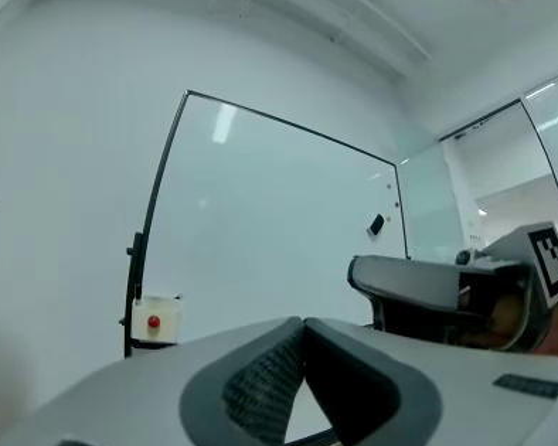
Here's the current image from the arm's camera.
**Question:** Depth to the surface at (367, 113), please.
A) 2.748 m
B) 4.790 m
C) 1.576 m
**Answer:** C) 1.576 m

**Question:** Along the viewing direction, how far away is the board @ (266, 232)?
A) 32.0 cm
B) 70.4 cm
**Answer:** B) 70.4 cm

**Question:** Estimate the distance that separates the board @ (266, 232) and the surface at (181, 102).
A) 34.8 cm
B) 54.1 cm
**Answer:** B) 54.1 cm

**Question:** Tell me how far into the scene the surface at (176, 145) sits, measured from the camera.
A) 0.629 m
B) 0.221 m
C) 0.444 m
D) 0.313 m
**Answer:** A) 0.629 m

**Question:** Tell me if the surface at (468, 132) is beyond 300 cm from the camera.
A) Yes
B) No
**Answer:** B) No

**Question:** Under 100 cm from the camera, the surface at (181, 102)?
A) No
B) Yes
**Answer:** B) Yes

